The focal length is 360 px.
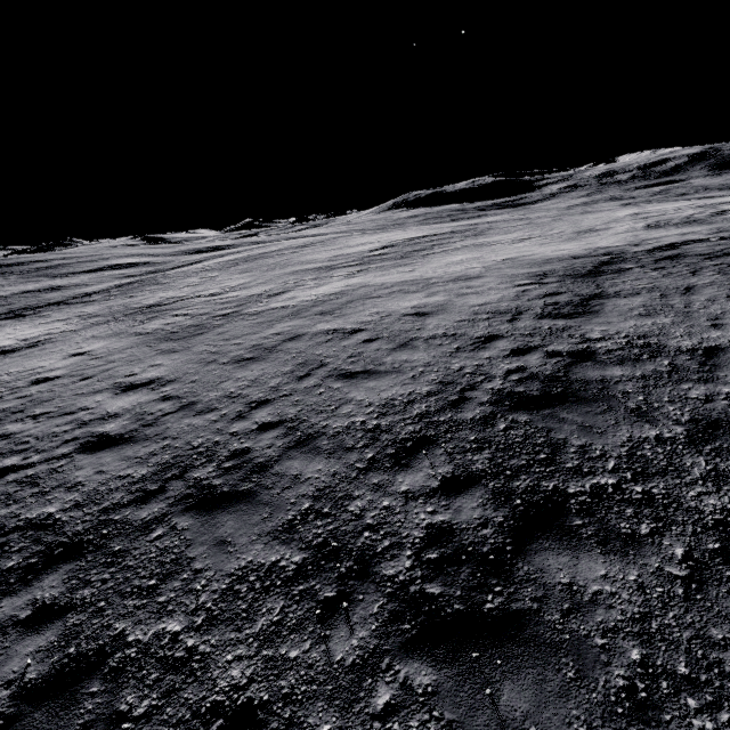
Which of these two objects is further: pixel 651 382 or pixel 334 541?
pixel 651 382

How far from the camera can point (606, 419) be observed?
5973mm

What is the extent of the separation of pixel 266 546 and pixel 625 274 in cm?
1321

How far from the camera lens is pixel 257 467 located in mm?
6613

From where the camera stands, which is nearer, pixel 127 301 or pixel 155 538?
pixel 155 538

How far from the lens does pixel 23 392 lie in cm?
1271

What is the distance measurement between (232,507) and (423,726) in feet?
12.7

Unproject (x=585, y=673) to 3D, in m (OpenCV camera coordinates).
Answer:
(2.02, 2.83, 3.35)

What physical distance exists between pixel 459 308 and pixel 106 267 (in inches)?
2990

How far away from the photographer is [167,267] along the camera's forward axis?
191 feet

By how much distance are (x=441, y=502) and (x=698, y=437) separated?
3.85 metres

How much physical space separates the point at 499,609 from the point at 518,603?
0.72 feet

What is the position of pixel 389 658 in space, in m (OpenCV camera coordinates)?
(0.25, 2.99, 3.71)

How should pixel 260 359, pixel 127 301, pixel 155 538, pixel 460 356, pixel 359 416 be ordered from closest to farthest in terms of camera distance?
pixel 155 538 < pixel 359 416 < pixel 460 356 < pixel 260 359 < pixel 127 301

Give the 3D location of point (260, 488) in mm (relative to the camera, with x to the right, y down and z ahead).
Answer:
(-1752, 2078, 6129)

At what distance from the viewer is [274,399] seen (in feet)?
28.4

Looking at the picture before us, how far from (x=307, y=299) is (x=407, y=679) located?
14.9 meters

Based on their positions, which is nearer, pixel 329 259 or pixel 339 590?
pixel 339 590

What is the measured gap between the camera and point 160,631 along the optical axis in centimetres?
438

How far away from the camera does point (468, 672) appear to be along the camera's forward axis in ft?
11.5

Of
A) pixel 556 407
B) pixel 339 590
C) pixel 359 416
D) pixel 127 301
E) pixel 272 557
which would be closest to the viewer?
pixel 339 590

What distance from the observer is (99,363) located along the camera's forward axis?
14.2 metres

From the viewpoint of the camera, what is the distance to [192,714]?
3.62 m
